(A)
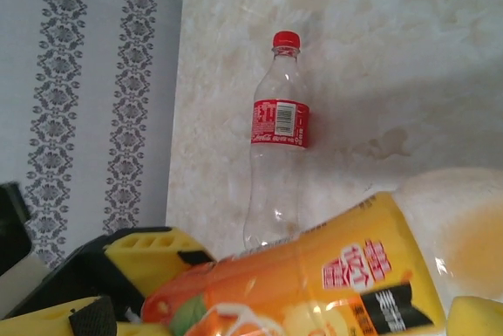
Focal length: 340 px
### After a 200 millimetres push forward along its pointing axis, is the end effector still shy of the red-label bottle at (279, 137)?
yes

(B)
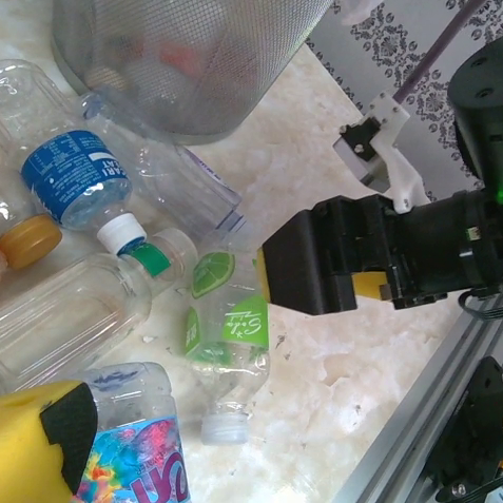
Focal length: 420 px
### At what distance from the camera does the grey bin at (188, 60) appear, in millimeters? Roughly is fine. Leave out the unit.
341

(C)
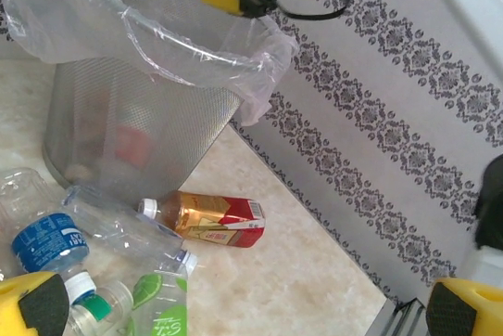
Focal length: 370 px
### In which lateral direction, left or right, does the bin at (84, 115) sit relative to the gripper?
left

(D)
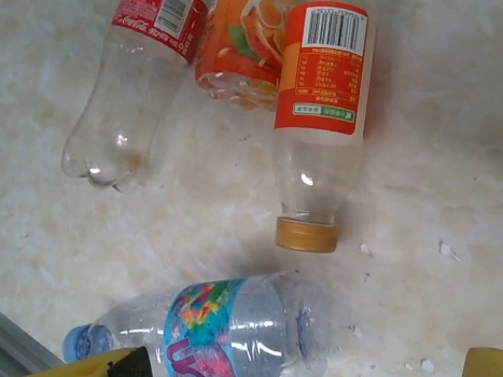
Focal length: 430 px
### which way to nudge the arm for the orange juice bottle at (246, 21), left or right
left

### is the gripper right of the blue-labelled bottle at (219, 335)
yes

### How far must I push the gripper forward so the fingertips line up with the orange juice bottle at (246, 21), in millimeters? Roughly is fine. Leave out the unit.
226

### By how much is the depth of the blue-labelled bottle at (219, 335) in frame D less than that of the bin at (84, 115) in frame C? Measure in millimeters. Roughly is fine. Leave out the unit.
180

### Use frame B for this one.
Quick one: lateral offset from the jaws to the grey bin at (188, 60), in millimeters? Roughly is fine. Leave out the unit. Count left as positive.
+93

